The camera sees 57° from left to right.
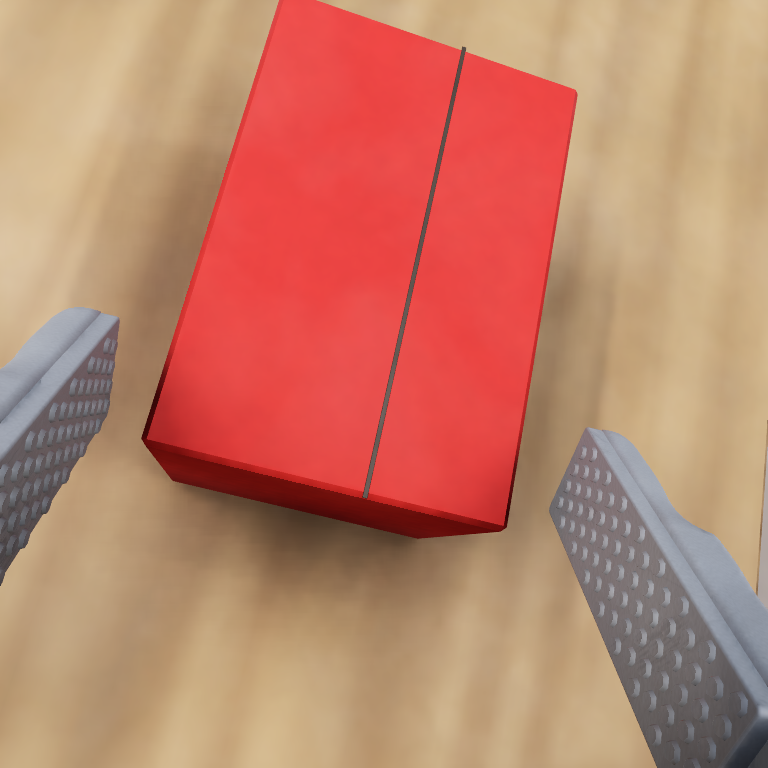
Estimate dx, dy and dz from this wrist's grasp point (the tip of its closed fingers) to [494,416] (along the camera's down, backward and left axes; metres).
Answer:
(0.000, -0.005, -0.030)

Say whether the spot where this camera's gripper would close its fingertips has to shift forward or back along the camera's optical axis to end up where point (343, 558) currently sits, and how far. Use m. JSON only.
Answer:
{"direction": "forward", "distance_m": 0.060}

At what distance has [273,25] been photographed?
0.162 metres

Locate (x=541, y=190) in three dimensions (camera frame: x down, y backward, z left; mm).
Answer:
(-45, -166, -37)

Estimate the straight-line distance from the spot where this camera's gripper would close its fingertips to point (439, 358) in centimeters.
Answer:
2.3

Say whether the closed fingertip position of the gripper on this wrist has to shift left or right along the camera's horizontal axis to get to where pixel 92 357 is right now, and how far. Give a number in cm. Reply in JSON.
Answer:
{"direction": "left", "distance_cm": 4.2}

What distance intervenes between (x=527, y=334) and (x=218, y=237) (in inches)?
2.73

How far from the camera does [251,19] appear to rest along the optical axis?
0.240 m

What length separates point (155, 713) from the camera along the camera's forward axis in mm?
187

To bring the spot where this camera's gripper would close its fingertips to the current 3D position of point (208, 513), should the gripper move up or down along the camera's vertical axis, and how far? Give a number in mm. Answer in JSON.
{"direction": "down", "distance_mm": 30}

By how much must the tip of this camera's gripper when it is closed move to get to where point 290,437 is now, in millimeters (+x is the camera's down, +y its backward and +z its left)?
(4, 5, 12)

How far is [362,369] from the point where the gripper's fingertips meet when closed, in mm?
10

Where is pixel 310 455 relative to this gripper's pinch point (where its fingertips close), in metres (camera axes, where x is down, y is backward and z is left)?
(0.007, 0.005, 0.008)

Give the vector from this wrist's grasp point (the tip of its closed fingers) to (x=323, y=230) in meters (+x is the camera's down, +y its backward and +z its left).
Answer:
(-0.040, -0.006, 0.006)

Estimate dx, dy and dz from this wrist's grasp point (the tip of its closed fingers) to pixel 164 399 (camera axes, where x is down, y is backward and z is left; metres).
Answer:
(-0.004, 0.009, 0.036)

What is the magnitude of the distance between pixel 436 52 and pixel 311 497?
0.109 metres

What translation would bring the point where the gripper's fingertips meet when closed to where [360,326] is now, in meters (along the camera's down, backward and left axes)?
(-0.019, -0.003, -0.002)

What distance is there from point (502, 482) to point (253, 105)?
3.84 inches

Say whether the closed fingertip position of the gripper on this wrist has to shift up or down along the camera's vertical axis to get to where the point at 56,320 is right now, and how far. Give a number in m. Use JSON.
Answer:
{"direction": "up", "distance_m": 0.018}

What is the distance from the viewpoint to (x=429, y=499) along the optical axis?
143mm
